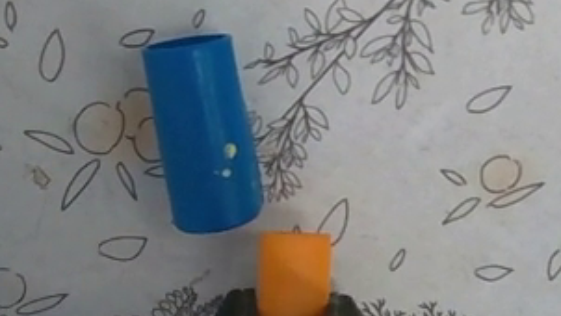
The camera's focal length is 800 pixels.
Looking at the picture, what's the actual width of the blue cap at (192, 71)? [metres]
Looks like 0.015 m.
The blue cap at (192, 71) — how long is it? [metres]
Probably 0.032 m.
